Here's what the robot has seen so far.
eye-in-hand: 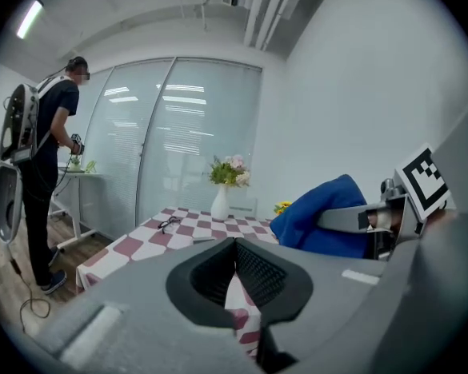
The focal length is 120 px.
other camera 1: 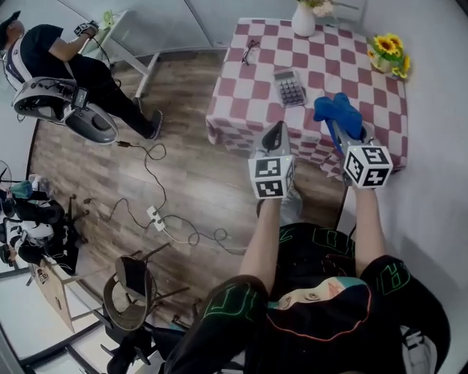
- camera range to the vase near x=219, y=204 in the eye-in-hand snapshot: 62 cm
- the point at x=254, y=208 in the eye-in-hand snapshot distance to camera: 113 cm
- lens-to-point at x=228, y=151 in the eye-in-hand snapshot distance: 111 cm
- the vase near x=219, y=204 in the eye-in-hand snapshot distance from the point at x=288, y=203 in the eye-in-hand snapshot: 37 cm
